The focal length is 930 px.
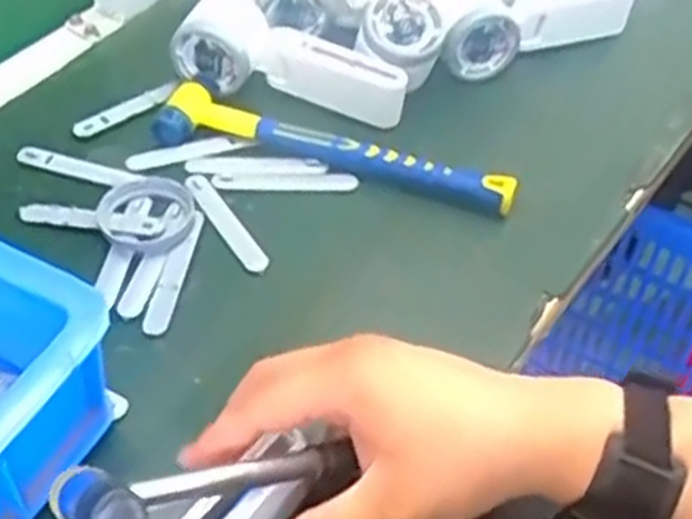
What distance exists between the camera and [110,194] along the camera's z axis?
1.970ft

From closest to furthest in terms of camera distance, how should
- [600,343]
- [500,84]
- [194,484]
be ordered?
1. [194,484]
2. [500,84]
3. [600,343]

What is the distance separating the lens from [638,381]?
0.430 m

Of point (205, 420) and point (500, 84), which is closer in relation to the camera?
point (205, 420)

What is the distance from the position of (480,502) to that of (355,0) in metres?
0.409

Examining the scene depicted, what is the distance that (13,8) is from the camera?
4.538 feet

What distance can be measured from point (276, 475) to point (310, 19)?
39.4cm

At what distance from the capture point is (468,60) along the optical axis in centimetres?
68.2

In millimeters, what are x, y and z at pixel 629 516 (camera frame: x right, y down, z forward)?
(123, 112, 407)

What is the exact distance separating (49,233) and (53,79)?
0.150 metres

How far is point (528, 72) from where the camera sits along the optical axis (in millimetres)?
723

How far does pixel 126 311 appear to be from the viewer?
0.540 metres

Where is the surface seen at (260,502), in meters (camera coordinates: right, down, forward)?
(-0.038, 0.109, 0.416)

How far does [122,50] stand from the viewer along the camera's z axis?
0.714 meters

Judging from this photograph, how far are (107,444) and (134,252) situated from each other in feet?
0.416

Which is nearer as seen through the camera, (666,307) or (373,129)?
(373,129)

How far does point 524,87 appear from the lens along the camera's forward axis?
72.4 cm

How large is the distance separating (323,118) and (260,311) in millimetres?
176

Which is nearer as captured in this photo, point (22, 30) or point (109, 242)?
point (109, 242)

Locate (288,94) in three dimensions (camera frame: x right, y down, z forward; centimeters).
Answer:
(-4.1, -11.8, 66.6)

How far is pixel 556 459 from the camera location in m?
0.406

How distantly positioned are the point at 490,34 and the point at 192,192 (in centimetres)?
24.4

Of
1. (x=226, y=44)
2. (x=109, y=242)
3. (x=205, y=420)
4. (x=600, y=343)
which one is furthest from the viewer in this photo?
(x=600, y=343)
